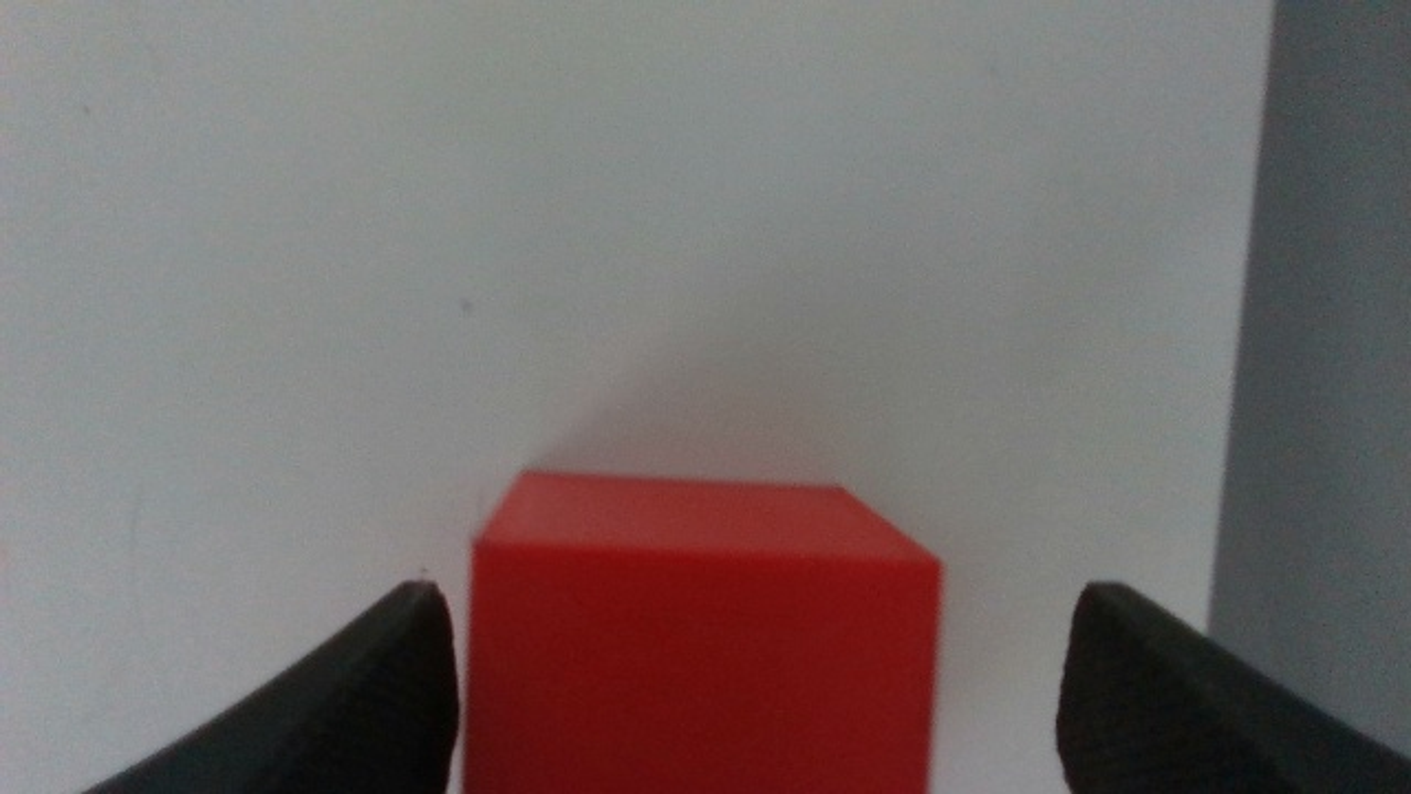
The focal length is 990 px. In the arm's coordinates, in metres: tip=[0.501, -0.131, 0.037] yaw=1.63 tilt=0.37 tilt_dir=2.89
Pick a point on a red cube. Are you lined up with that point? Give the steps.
Red cube: at (706, 651)
Going straight down, the gripper lands at: (752, 671)
Error right in the image ≈ -0.007 m
Error up in the image ≈ 0.004 m
Image right, in the arm's axes = (cos(yaw), sin(yaw)) = (cos(1.63), sin(1.63)) = (-0.059, 0.998)
Image up, in the arm's axes = (-sin(yaw), cos(yaw)) = (-0.998, -0.059)
Move = error right × image right + error up × image up = -0.007 × (-0.059, 0.998) + 0.004 × (-0.998, -0.059) = (-0.004, -0.007) m
Target = tip + move = (0.501, -0.131) + (-0.004, -0.007) = (0.497, -0.138) m
Distance to move = √((-0.004)² + (-0.007)²) = 0.008 m
Lined up (within 0.02 m)? 0.008 < 0.02, so yes
